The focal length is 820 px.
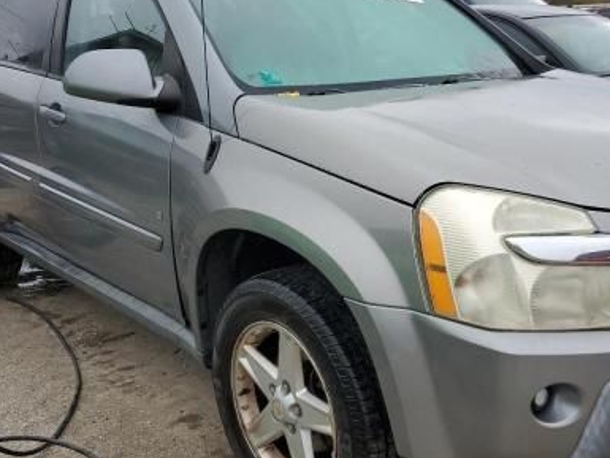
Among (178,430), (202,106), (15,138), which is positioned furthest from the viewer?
(15,138)

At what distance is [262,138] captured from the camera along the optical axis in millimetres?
2406

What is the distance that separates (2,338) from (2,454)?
48.1 inches

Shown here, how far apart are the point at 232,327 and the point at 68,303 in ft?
7.88

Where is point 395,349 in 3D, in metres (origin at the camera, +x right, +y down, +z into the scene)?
(0.22, 0.29, 1.96)

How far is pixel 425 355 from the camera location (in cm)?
191

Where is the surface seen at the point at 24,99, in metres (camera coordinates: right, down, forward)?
(-1.22, -0.57, 3.73)

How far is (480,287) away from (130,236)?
61.5 inches

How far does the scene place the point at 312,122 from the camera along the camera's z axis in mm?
2296

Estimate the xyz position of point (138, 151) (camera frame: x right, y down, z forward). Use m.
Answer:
(-0.57, -0.27, 2.90)

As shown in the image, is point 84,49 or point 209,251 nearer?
point 209,251

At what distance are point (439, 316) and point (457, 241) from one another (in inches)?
7.0

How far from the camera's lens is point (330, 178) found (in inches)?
85.5

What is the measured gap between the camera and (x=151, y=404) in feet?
11.1

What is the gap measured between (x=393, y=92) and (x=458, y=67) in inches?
22.0

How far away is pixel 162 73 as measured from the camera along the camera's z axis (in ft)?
9.44

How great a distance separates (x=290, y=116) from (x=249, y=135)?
0.16 meters

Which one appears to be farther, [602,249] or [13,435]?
[13,435]

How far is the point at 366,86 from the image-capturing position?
9.05 feet

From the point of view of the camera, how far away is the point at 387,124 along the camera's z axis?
2.25m

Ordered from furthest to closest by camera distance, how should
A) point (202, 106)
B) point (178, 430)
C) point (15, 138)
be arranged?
1. point (15, 138)
2. point (178, 430)
3. point (202, 106)

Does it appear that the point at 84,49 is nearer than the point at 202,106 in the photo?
No

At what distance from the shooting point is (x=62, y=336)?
13.3ft
